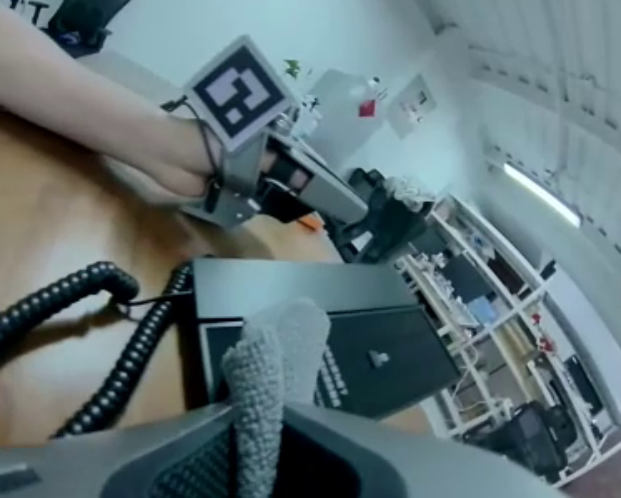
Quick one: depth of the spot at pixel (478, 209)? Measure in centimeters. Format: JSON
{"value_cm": 400.6}
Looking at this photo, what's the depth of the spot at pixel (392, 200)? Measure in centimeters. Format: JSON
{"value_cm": 188.6}
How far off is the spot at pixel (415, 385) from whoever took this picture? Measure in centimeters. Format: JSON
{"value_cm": 15.0}
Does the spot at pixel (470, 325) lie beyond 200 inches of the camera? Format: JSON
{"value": false}
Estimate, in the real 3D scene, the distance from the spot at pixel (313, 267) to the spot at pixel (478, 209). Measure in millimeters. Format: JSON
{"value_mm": 4819}
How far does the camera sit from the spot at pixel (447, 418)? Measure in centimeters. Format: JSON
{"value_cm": 252.7}
